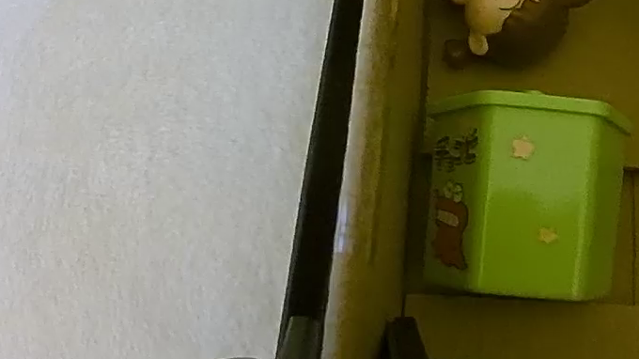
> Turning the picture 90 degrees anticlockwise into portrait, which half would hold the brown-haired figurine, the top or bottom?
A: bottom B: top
B
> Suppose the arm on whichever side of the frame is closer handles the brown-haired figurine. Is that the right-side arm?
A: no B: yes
B
